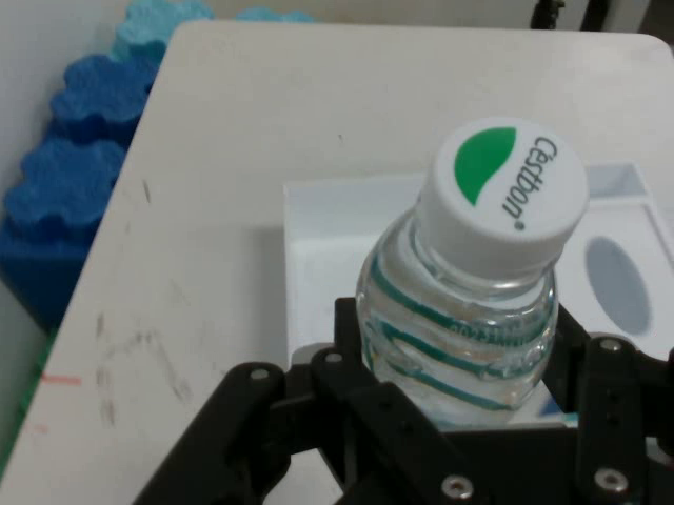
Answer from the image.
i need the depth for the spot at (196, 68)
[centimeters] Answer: 76 cm
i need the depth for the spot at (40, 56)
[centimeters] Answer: 77 cm
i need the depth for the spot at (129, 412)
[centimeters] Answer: 50 cm
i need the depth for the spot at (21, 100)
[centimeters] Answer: 73 cm
